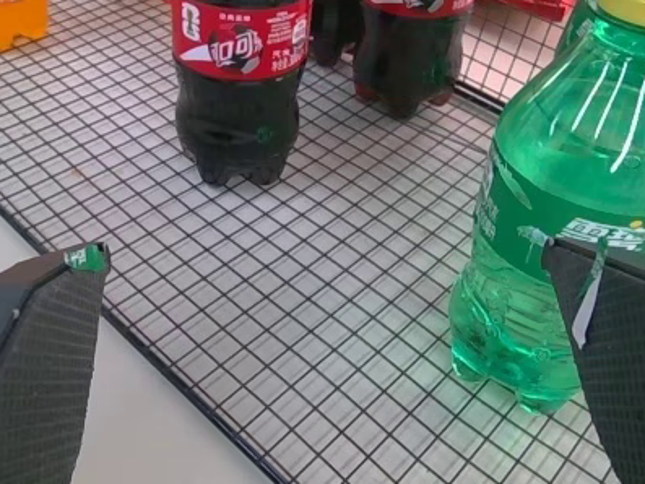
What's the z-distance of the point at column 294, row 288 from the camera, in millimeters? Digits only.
289
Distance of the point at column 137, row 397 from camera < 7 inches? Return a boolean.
False
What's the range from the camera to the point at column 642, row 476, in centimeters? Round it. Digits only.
8
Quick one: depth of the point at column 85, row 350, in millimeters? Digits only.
90
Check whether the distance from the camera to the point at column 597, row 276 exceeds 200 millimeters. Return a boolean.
False
